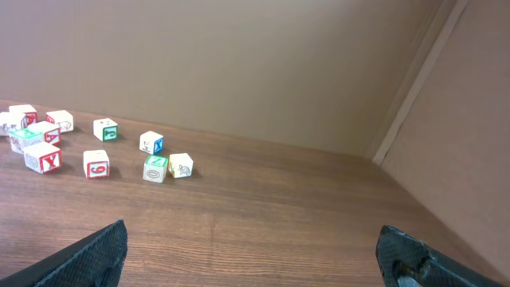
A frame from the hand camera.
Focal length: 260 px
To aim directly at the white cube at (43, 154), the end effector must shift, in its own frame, down.
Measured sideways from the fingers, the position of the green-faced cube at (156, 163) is 15.2 cm to the left.
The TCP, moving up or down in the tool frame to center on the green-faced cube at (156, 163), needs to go 12.5 cm down.
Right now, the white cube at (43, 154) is 39.1 cm from the gripper tips.
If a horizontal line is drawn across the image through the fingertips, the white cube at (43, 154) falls above it.
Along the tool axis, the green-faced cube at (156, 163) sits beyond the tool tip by 28.1 cm.
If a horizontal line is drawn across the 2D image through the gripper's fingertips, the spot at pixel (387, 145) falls above it.
